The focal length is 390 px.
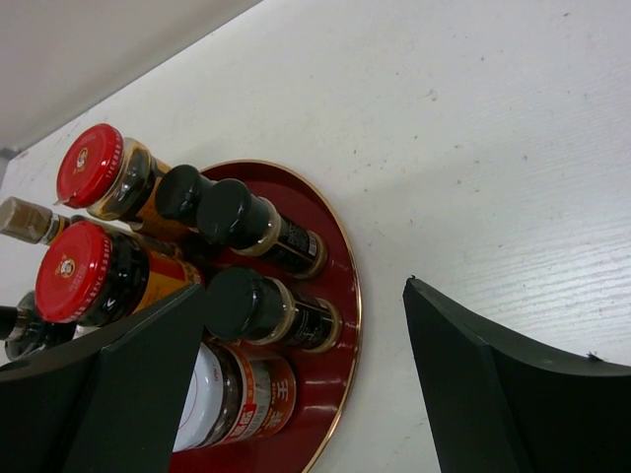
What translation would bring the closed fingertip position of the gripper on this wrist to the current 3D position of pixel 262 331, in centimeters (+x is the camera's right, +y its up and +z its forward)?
(-2.4, -3.0, 6.0)

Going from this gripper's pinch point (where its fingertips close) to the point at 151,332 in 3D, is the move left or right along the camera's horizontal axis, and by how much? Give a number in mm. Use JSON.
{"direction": "left", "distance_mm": 38}

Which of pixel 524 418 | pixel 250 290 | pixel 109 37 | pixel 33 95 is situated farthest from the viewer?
pixel 33 95

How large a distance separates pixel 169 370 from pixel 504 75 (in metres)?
0.30

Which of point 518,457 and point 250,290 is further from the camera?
point 250,290

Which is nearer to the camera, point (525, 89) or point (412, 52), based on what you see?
point (525, 89)

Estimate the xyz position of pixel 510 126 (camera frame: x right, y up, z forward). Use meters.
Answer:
(0.137, 0.081, 0.274)

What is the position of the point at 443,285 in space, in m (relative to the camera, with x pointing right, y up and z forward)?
(0.085, -0.031, 0.262)

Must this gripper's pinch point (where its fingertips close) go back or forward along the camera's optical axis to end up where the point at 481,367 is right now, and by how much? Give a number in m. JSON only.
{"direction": "back", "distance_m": 0.069}

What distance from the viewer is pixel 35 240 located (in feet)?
0.93

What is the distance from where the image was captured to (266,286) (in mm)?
208

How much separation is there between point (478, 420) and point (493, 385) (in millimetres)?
13

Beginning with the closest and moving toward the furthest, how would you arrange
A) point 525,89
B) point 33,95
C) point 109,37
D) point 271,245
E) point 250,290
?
1. point 250,290
2. point 271,245
3. point 525,89
4. point 109,37
5. point 33,95

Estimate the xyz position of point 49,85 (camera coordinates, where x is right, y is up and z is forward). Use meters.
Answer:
(-0.435, 0.252, 0.624)

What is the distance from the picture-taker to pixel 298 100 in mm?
389

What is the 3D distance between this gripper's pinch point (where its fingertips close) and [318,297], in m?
0.15

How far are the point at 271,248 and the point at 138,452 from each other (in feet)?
0.56

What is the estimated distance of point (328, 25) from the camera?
1.322 ft

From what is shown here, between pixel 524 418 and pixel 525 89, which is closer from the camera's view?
pixel 524 418

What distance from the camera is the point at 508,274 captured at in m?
0.24

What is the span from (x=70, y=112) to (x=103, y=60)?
5.69 inches

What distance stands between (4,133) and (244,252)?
0.74 meters

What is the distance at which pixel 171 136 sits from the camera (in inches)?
18.93

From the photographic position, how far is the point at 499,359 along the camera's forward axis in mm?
74

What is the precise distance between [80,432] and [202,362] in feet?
0.49

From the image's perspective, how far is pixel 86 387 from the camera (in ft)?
0.24

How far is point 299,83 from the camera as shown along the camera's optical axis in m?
0.40
